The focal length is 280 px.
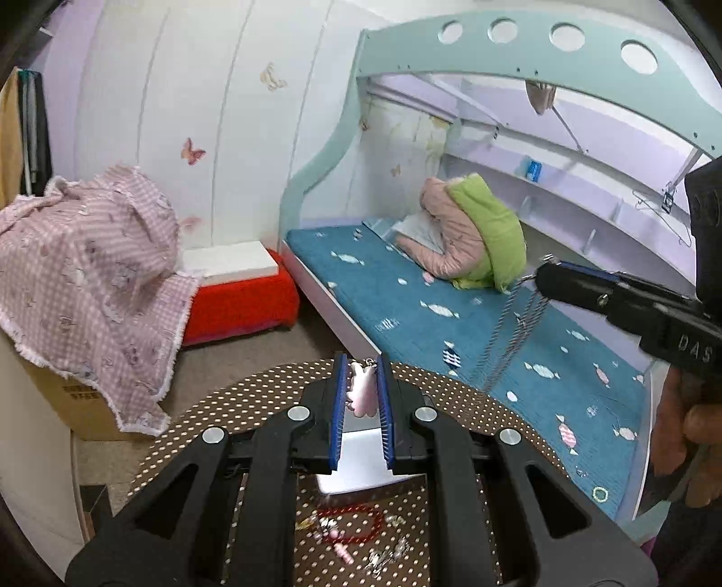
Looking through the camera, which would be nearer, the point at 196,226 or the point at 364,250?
the point at 196,226

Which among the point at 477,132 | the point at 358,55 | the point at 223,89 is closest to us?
the point at 223,89

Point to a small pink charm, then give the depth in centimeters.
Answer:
[363, 392], 12.0 centimeters

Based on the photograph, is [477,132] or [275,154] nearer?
[275,154]

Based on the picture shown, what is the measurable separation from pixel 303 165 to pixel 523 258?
1.26 metres

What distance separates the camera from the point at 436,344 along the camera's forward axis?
0.92 m

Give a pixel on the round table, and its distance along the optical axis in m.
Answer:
[252,398], 0.315 m

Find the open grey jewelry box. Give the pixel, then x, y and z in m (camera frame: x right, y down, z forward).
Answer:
(356, 465), at (-0.004, 0.153, 0.208)

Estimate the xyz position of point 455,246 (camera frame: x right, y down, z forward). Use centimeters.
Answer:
(45.4, -21.3, 126.5)

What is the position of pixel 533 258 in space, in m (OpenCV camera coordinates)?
(1.057, -0.198, 1.462)

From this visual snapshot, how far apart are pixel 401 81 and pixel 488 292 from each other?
1.31 metres

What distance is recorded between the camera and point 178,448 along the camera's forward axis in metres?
0.22

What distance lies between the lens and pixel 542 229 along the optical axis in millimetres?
1319

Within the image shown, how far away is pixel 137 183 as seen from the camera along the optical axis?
711mm

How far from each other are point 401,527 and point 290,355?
1.15m

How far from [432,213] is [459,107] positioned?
3.210 feet

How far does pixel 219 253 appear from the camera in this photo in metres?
1.23

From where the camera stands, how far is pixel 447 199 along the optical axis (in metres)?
1.30

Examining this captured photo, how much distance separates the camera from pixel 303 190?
1.39 meters

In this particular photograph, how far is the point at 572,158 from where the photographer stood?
1125 millimetres
